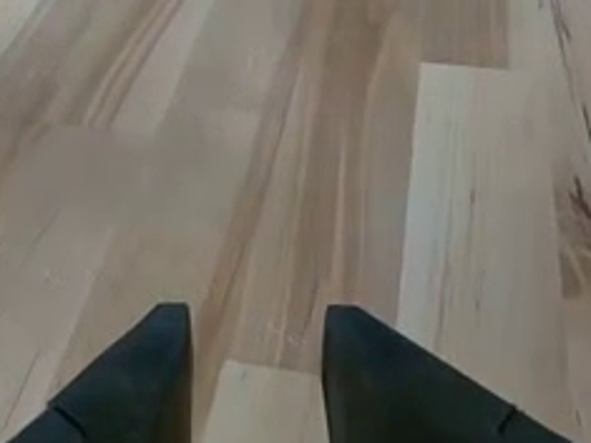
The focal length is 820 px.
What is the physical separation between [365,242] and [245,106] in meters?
0.076

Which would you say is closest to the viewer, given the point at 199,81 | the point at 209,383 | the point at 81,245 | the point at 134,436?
the point at 134,436

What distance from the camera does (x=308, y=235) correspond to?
250 mm

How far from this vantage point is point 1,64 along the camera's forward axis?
0.311 meters

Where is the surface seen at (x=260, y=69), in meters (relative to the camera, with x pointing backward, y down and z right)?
(-0.308, -0.057, -0.014)

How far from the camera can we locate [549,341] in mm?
226

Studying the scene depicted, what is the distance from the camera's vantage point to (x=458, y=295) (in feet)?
0.771

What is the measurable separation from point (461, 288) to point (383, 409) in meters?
0.158

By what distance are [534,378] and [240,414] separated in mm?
76

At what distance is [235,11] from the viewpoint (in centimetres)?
33.6

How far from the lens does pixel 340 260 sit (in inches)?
9.57

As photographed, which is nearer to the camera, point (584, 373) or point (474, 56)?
point (584, 373)

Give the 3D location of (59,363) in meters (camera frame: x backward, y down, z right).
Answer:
(-0.216, 0.039, -0.065)

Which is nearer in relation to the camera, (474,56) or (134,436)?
(134,436)

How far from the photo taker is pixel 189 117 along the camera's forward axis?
0.288m

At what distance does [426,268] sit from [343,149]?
0.056m

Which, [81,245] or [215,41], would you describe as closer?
[81,245]

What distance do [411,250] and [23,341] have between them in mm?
115

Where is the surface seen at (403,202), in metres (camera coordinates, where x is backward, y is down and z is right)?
(-0.260, -0.006, 0.032)

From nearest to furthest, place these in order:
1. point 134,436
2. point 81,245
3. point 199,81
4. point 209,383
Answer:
point 134,436 → point 209,383 → point 81,245 → point 199,81

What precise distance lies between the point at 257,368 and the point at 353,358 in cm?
12.9

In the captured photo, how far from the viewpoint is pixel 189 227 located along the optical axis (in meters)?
0.251

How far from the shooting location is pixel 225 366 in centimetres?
21.7
